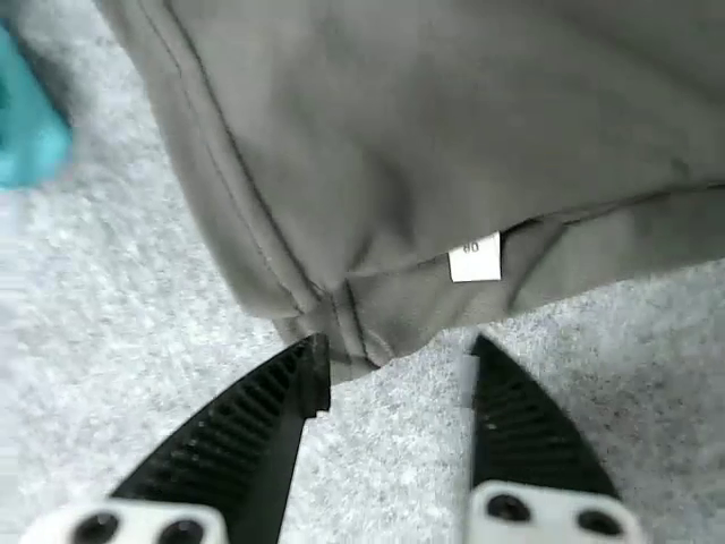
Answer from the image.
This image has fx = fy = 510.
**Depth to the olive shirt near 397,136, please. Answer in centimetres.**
16.1

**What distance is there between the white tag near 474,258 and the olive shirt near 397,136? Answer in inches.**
1.8

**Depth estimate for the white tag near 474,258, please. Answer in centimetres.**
16.9

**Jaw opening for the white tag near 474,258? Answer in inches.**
0.7

